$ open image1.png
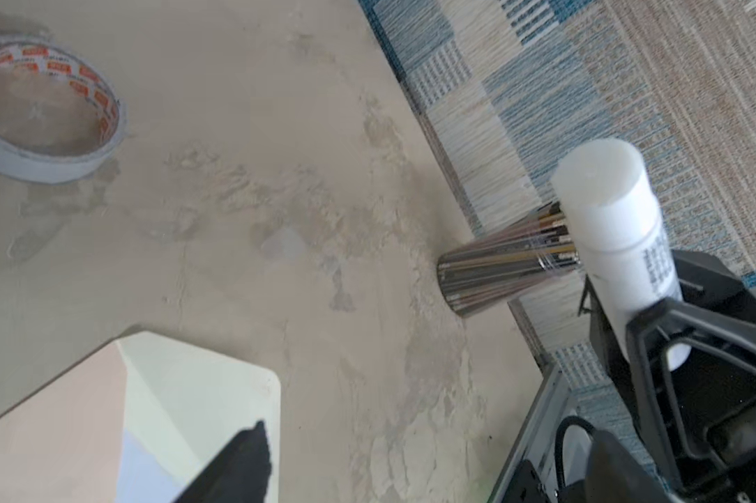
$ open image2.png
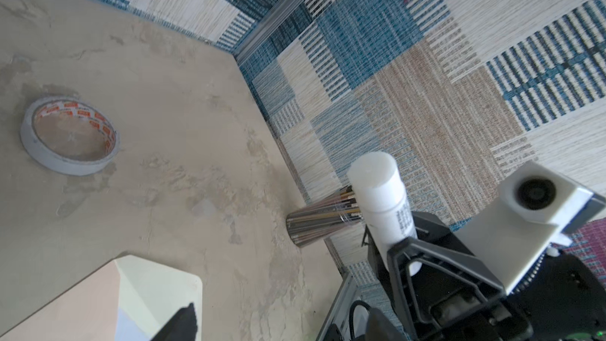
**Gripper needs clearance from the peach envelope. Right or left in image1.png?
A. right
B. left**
A

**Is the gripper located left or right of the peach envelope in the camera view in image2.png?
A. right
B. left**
A

